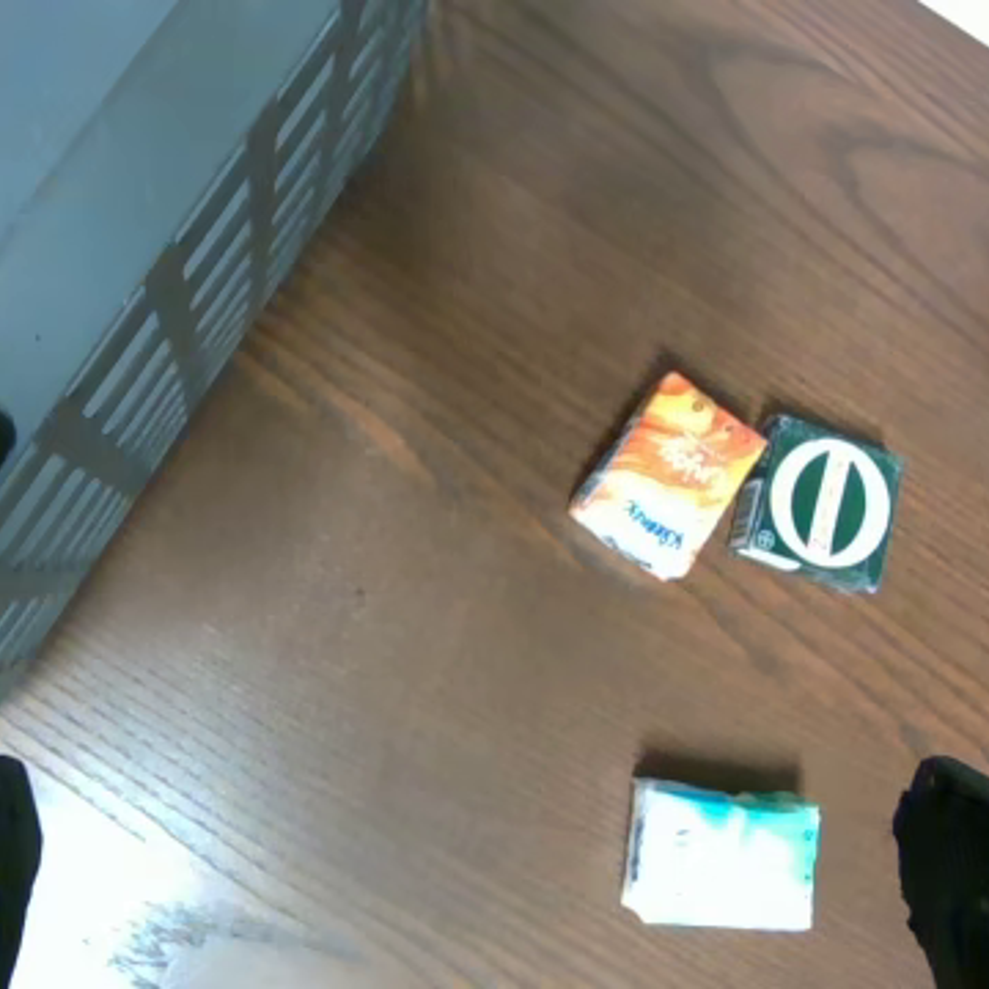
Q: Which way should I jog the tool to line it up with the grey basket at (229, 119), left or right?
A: left
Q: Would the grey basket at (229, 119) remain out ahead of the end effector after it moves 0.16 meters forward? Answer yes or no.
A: no
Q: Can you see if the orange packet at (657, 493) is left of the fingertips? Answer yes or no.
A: no
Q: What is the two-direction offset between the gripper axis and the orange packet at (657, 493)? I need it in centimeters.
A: It's 8.2 centimeters right and 8.9 centimeters down.
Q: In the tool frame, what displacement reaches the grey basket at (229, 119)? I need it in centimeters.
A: It's 4.7 centimeters left, 6.1 centimeters up and 12.7 centimeters forward in the gripper's frame.
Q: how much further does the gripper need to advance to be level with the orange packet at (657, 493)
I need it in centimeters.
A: 26.2 centimeters along the approach axis.
